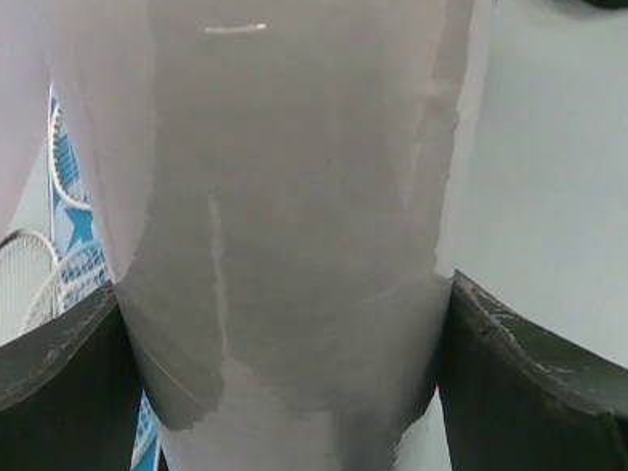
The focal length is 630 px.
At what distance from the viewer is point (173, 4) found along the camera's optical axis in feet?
0.223

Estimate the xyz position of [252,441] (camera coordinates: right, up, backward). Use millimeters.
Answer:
(-11, -37, -115)

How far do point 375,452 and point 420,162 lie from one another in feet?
0.212

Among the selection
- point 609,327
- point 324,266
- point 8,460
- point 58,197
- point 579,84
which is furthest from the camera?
point 58,197

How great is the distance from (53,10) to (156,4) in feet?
0.056

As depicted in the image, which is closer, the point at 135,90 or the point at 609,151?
the point at 135,90

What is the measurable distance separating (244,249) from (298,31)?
3.2 cm

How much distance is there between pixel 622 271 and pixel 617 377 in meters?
0.251

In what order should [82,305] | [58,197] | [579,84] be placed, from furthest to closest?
[58,197] → [579,84] → [82,305]

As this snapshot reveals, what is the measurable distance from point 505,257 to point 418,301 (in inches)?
9.95

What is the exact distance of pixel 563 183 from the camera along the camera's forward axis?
332 millimetres

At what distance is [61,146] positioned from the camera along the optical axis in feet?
2.073

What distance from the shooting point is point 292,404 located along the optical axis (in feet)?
0.355

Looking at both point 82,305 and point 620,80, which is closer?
point 82,305

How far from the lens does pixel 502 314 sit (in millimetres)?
110

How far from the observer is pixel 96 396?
100 mm

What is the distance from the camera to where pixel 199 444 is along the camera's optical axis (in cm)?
12.0

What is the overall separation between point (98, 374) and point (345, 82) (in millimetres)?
62

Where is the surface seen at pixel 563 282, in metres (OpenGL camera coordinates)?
(0.128, -0.024, -0.325)

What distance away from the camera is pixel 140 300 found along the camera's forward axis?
10.3cm

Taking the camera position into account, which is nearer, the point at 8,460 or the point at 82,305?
the point at 8,460

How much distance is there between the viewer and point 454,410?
126mm

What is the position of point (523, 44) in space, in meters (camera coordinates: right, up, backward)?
(0.121, 0.111, -0.357)
